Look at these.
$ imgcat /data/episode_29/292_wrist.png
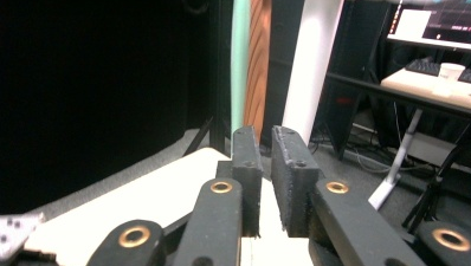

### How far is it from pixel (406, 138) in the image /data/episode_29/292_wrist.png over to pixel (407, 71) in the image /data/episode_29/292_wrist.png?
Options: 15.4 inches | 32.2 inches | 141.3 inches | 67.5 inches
15.4 inches

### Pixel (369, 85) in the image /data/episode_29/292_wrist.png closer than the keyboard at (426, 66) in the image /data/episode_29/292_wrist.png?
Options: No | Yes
Yes

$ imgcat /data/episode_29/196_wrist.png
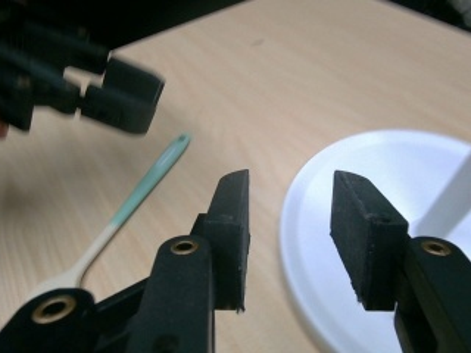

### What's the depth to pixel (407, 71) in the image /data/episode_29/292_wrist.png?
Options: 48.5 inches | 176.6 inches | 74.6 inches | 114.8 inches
48.5 inches

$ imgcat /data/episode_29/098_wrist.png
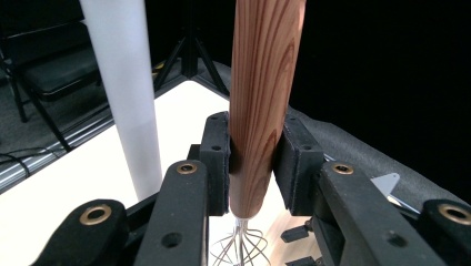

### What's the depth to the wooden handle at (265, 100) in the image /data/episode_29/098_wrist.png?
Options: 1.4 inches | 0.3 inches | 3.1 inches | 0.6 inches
3.1 inches

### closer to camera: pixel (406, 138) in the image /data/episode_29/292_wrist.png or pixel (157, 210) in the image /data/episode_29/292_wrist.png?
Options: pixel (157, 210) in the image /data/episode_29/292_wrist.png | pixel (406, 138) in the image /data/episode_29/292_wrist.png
pixel (157, 210) in the image /data/episode_29/292_wrist.png

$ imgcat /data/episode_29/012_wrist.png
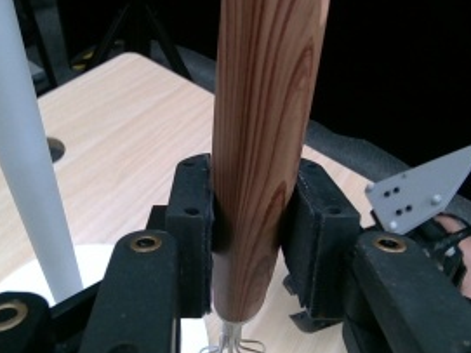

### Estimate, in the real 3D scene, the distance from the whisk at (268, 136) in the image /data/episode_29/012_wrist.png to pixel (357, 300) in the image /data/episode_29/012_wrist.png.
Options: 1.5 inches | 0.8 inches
1.5 inches

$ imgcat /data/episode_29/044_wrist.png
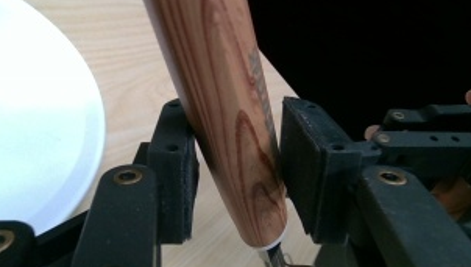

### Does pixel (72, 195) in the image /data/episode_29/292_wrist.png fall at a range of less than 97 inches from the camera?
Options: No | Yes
Yes

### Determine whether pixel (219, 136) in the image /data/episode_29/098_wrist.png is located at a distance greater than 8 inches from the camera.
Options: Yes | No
No

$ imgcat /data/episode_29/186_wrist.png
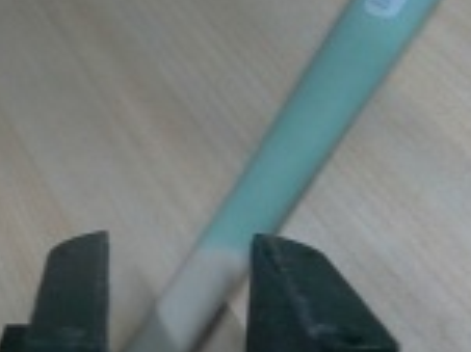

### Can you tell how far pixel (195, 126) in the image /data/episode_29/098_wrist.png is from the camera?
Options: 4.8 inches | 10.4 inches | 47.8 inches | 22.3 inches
22.3 inches

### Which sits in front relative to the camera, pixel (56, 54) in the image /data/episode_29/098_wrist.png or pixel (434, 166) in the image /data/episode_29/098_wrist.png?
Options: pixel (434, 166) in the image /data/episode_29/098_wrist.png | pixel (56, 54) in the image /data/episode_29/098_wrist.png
pixel (56, 54) in the image /data/episode_29/098_wrist.png

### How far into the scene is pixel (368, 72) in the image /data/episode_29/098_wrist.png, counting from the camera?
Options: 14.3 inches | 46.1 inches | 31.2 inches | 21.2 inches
46.1 inches

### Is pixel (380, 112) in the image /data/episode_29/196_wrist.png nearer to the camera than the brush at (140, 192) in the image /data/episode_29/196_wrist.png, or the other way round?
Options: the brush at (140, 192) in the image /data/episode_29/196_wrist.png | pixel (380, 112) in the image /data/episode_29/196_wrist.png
the brush at (140, 192) in the image /data/episode_29/196_wrist.png

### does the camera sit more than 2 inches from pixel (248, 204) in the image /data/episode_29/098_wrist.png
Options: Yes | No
Yes

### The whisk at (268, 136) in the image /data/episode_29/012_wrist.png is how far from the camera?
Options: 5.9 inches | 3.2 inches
3.2 inches

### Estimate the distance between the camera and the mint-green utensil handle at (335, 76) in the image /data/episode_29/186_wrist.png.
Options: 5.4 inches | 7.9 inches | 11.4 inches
5.4 inches

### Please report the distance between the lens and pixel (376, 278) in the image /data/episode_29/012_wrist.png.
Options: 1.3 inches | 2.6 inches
2.6 inches

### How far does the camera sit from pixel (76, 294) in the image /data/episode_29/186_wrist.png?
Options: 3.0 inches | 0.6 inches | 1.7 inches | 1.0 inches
3.0 inches

